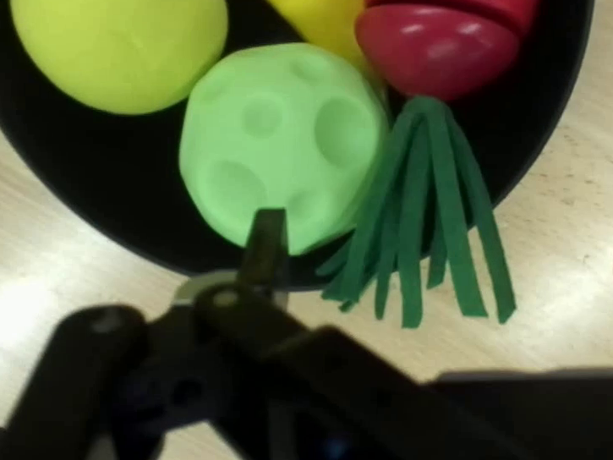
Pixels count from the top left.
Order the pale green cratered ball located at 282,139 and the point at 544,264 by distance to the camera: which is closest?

pale green cratered ball located at 282,139

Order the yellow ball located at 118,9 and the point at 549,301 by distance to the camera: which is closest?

yellow ball located at 118,9

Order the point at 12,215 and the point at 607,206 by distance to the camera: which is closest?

point at 607,206

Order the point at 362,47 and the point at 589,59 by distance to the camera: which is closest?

point at 362,47

